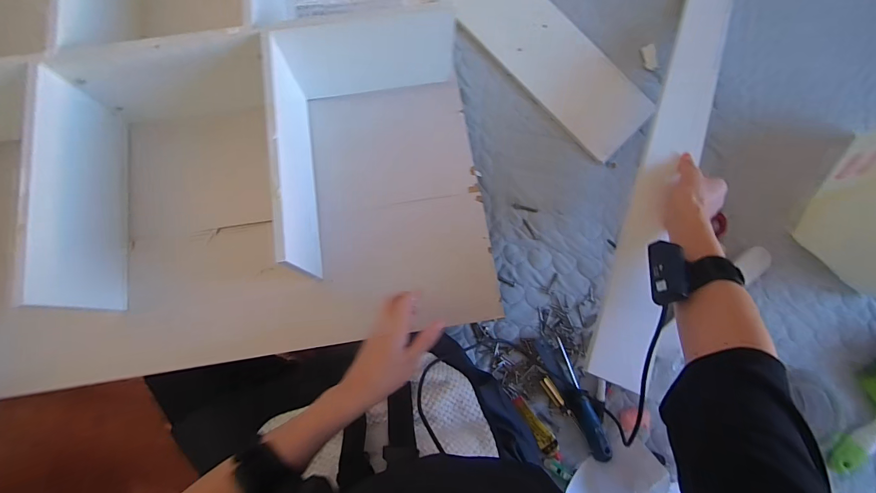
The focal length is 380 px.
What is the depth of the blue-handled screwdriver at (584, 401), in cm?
59.4
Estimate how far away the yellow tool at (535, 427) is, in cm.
59.9
